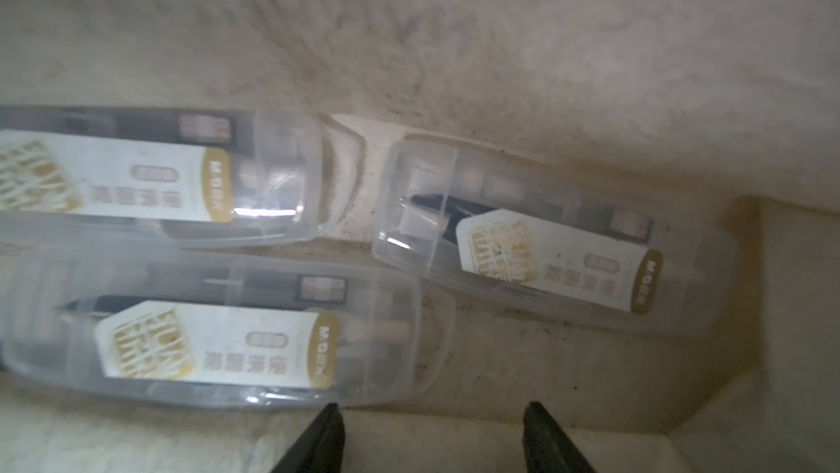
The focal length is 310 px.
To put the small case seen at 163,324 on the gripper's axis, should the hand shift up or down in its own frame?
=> up
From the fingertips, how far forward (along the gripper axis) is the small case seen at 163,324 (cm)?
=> 1.8 centimeters
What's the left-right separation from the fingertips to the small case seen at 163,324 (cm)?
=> left 9.1 centimeters
